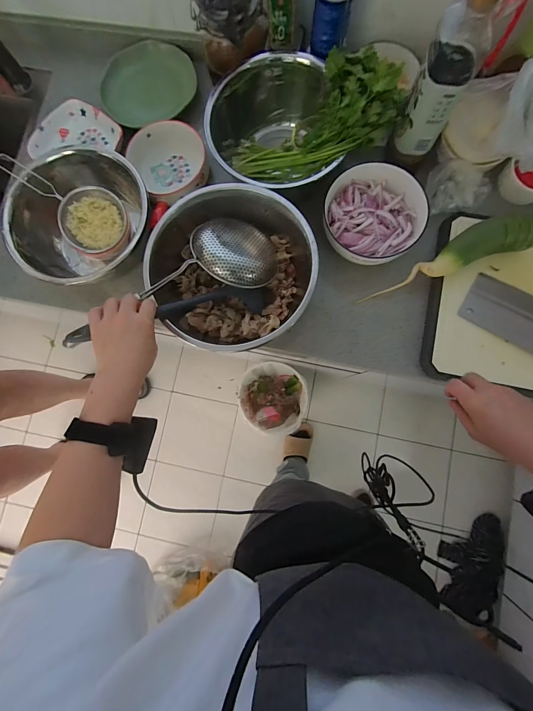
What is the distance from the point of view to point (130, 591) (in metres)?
0.232

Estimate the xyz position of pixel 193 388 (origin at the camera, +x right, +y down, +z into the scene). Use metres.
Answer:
(-0.319, 0.146, 1.320)

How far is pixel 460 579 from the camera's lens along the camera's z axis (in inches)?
43.70

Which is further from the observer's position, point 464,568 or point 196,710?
point 464,568

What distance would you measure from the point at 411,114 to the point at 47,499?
2.301 ft

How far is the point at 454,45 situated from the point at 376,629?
63.7 cm

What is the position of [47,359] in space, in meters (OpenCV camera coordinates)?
(-1.062, 0.019, 1.461)

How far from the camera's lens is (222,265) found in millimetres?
485

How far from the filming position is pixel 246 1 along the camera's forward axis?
0.446 metres

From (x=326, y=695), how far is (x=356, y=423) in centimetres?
115.3

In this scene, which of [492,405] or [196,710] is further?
[492,405]

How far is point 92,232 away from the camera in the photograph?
1.847 feet

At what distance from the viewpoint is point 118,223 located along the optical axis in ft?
1.857

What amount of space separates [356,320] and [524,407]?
276 mm

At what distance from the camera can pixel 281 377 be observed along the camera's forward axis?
1168 millimetres

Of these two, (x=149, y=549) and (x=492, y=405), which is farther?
(x=149, y=549)

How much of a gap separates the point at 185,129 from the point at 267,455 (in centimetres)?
112.0

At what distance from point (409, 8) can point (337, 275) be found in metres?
0.436

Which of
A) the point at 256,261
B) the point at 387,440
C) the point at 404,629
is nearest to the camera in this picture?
the point at 404,629

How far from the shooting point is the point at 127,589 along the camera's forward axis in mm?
233

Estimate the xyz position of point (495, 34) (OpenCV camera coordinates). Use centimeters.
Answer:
(33.9, -47.5, 44.7)

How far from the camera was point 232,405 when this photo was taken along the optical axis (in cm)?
130.4

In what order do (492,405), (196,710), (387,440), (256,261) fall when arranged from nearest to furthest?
(196,710) → (492,405) → (256,261) → (387,440)
